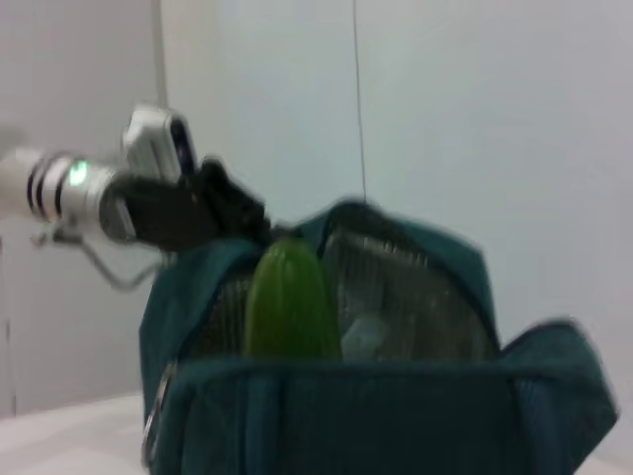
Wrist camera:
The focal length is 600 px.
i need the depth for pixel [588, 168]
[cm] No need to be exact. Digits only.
51
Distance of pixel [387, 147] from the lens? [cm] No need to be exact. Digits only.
72
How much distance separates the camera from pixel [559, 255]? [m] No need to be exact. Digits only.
0.54
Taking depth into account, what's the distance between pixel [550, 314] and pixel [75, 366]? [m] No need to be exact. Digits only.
1.06
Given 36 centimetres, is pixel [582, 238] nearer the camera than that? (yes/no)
no
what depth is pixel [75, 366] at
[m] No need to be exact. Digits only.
1.29
